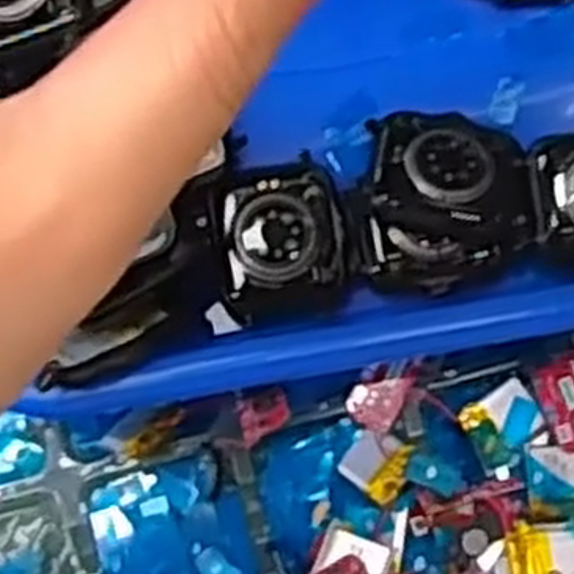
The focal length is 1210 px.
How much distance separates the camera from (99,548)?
13.50 inches

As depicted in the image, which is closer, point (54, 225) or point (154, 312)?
point (54, 225)

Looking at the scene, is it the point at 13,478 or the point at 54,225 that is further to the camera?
the point at 13,478

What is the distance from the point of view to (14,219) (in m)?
0.138

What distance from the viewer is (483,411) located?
33.2 centimetres

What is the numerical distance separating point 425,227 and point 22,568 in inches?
5.85

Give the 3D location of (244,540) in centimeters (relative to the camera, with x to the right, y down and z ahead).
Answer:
(-1.2, 7.1, 33.8)

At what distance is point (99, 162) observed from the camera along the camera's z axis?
0.142 meters

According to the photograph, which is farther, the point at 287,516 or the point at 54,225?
the point at 287,516

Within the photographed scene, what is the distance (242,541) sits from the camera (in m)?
0.337

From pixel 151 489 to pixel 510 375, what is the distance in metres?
0.107

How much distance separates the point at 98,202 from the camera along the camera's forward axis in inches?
5.61

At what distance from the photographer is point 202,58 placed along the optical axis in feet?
0.480

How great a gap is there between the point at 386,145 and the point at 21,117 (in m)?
0.205

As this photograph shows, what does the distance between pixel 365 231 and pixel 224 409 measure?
6.3 cm

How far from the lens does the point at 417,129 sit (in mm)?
337

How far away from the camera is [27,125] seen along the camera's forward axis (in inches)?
5.55

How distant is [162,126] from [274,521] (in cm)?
21.0

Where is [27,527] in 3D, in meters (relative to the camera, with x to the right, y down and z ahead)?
(-0.073, 0.068, 0.348)

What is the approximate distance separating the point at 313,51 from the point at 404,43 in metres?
0.027

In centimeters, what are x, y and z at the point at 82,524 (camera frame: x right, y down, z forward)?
(-5.8, 6.7, 34.5)
